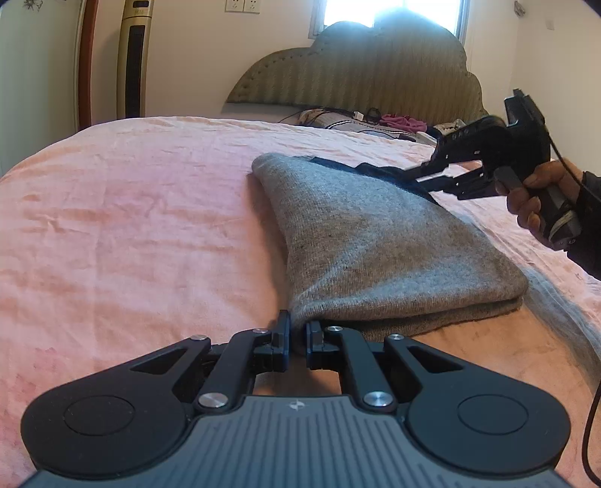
Seen from the camera, which is farther off, the point at [316, 39] or the grey sweater seen at [379, 240]?
1) the grey sweater seen at [379, 240] 2) the point at [316, 39]
2
Depth estimate for the tall gold fan seen at [133, 60], please.
1) 0.18 meters 2) 0.79 meters 3) 0.38 meters
2
How far off is the pink bed sheet seen at [132, 232] from whoever took this picture?
1) 0.21 meters 2) 0.08 meters 3) 0.12 meters
1
distance from the tall gold fan seen at [133, 60] to the headboard seen at [361, 71]?
1) 5.47 meters 2) 11.97 meters 3) 2.50 meters 4) 1.14 meters
4
